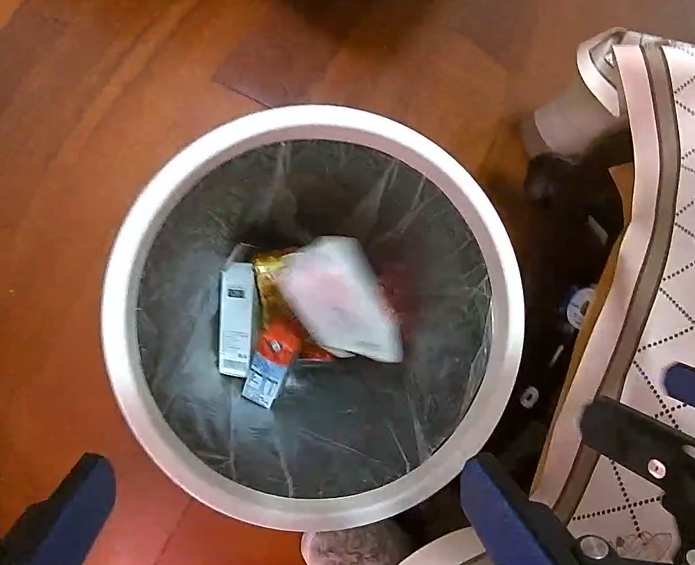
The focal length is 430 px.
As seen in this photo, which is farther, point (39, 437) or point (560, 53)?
point (560, 53)

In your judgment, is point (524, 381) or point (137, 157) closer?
point (137, 157)

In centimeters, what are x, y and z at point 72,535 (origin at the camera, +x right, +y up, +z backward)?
(-6.2, -5.7, -7.0)

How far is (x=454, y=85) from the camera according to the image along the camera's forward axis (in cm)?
55.6

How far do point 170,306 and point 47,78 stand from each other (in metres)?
0.414

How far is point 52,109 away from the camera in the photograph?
1.344ft

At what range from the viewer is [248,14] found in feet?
1.582

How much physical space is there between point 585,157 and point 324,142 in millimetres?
454

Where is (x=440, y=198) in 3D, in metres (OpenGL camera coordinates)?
(0.059, 0.053, -0.262)

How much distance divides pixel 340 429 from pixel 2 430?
0.421m

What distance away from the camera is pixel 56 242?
1.337 feet

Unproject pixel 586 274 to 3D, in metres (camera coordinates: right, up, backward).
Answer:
(0.366, 0.022, -0.578)

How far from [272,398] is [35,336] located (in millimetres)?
297

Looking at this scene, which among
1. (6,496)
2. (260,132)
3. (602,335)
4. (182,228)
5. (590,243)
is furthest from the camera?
(590,243)

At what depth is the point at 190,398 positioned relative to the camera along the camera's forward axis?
0.269m

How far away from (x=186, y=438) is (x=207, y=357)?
165mm

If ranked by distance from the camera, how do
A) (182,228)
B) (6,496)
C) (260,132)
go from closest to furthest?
(260,132) → (182,228) → (6,496)

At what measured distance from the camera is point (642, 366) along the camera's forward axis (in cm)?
24.9

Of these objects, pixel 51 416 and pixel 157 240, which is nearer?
pixel 157 240

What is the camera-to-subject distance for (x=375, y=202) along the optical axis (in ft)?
0.999

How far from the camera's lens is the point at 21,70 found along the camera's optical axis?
0.396 m

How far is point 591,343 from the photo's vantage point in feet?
1.008

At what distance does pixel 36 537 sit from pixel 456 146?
585 millimetres
